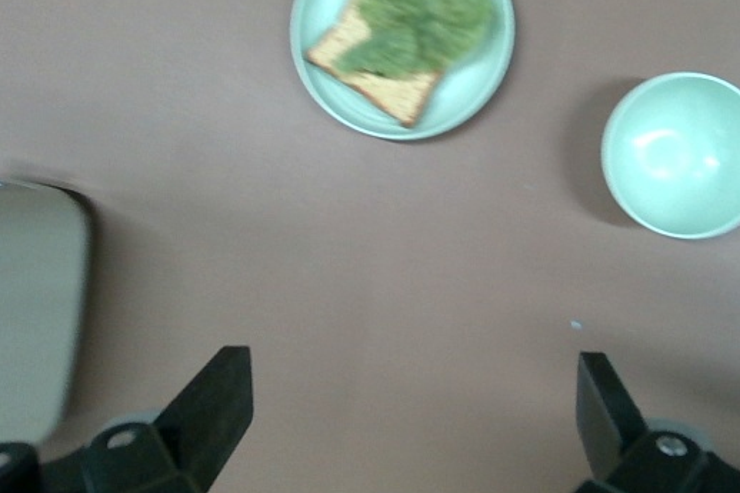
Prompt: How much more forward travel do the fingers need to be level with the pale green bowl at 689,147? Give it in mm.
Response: ~336 millimeters.

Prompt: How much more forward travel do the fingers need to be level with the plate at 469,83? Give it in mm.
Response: ~359 millimeters.

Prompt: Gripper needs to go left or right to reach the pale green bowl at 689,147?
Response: Right.

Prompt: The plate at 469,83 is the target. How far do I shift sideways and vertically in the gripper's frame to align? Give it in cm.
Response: Right 2.7 centimeters and up 11.3 centimeters.

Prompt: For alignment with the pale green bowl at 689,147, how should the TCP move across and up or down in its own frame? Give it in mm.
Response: Right 224 millimeters and up 55 millimeters.

